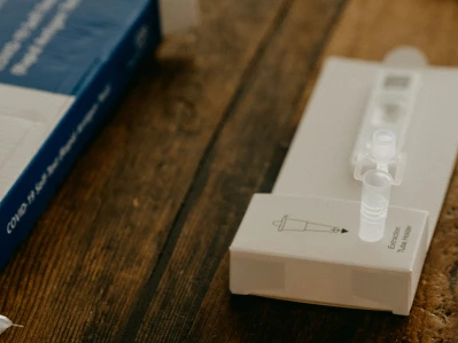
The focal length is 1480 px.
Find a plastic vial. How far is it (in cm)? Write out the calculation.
Location: (377, 186)
Edge pixels: (370, 241), (385, 130)
Size in pixels = √((385 - 370)² + (241 - 130)²) = 112 px
Physical size ≈ 3.8 cm
Distance from the camera = focal length × physical size / size in pixels = 1480 × 3.8 / 112 = 50.2 cm
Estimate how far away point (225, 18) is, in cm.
65.6
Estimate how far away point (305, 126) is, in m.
0.573
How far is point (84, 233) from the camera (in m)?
0.538
